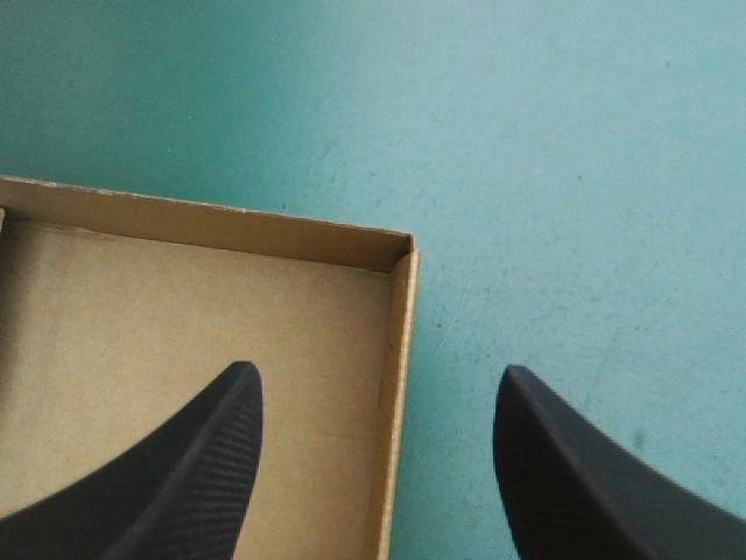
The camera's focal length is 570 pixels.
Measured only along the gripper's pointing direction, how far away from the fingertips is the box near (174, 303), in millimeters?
Around 186 millimeters forward.

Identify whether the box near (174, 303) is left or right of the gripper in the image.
Hmm, left.

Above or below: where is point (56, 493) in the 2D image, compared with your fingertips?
Point (56, 493) appears below the fingertips in the 2D image.

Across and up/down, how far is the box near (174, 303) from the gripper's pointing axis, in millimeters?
It's 111 millimeters left and 66 millimeters down.

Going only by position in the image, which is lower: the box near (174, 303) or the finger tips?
In the image, the finger tips appear lower than the box near (174, 303).

